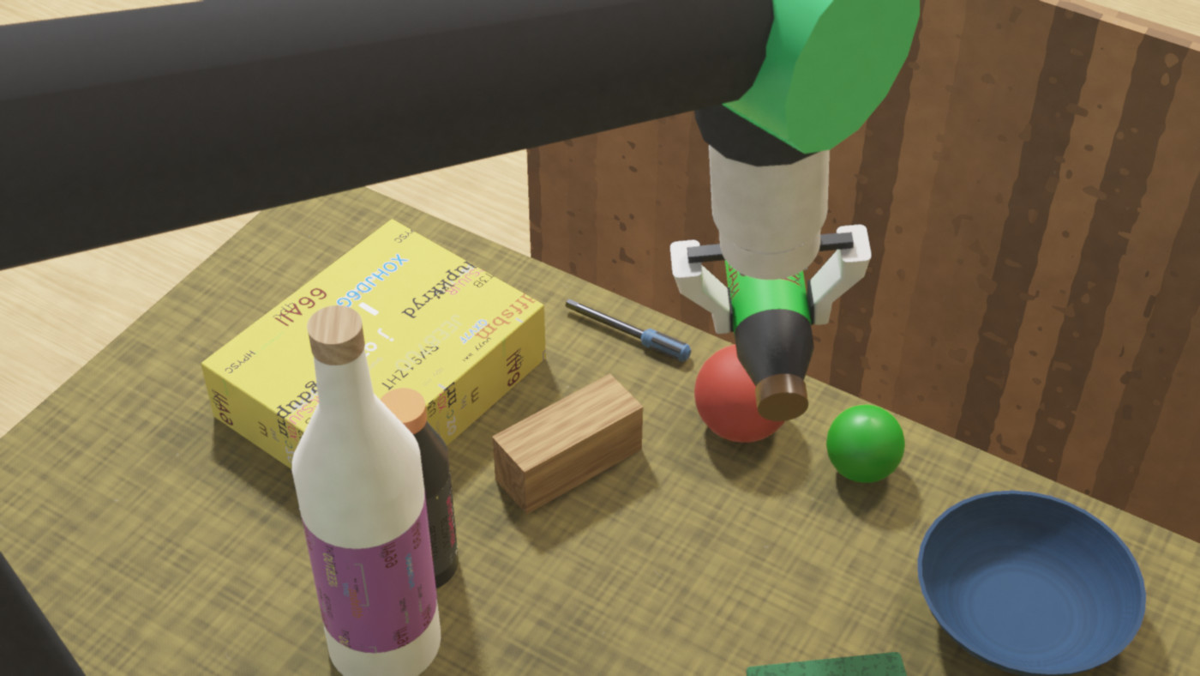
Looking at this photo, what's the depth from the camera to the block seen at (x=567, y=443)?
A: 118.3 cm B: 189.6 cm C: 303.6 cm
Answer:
A: 118.3 cm
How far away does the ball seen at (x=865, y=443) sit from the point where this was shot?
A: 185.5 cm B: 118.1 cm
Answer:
B: 118.1 cm
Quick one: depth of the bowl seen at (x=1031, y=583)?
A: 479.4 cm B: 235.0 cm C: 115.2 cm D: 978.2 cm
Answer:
C: 115.2 cm
